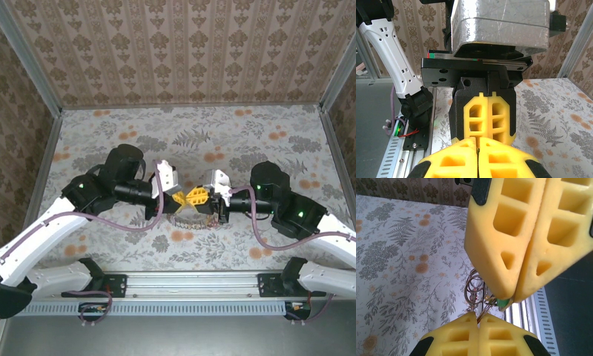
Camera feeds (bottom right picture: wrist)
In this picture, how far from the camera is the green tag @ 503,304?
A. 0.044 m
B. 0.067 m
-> B.
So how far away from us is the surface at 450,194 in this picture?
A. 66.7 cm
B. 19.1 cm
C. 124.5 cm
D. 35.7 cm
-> A.
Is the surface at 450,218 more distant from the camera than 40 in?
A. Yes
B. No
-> B.
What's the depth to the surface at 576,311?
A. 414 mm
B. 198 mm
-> A.
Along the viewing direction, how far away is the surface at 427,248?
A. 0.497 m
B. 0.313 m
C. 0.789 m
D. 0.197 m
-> A.
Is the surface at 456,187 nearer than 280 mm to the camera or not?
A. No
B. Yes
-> A.
